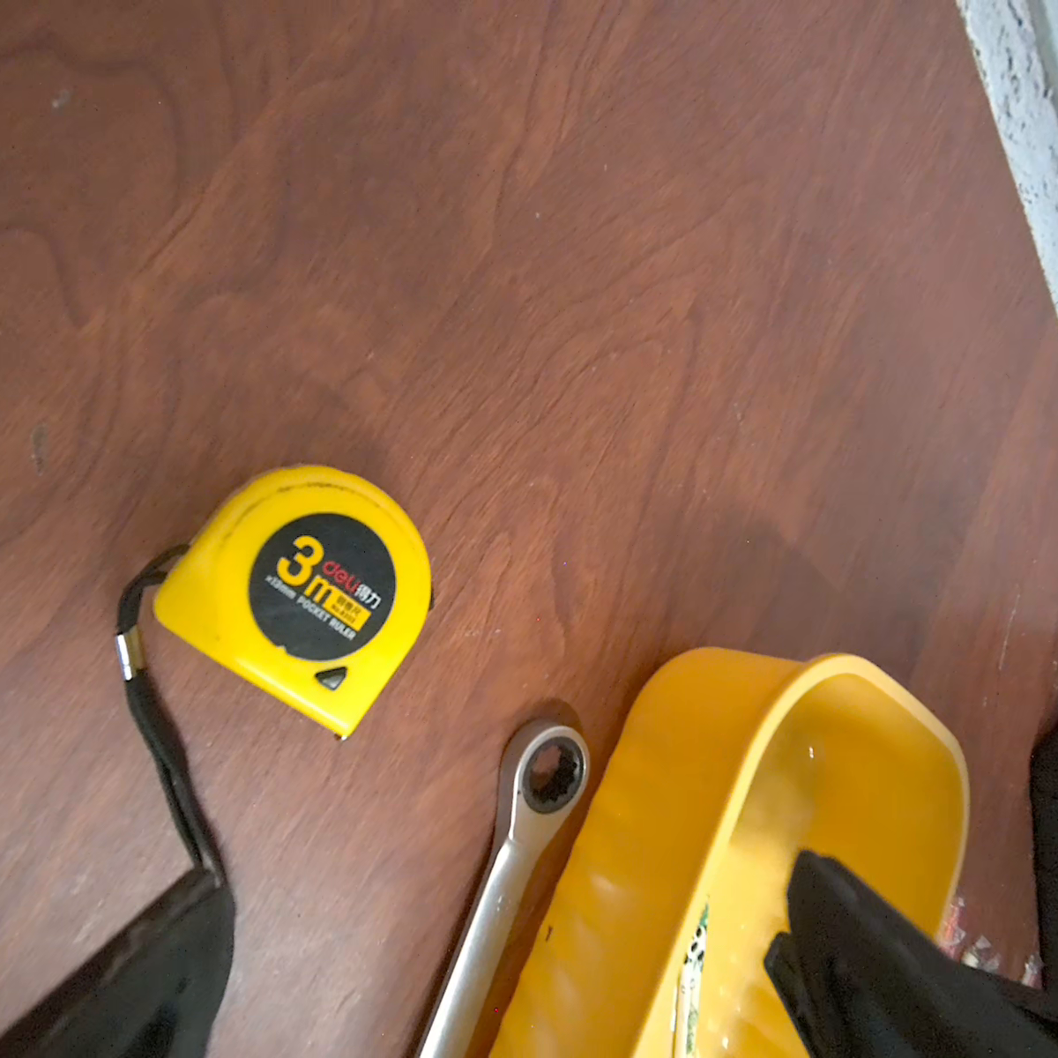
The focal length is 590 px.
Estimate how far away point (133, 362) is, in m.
0.143
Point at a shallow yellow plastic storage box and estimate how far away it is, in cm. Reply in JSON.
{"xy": [715, 773], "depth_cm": 17.2}
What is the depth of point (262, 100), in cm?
15.2
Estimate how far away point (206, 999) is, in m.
0.086
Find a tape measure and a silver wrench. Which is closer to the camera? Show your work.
Tape measure: pixel (297, 589), depth ≈ 14.2 cm
Silver wrench: pixel (544, 765), depth ≈ 21.5 cm
Comparison: 14.2 < 21.5
Answer: tape measure
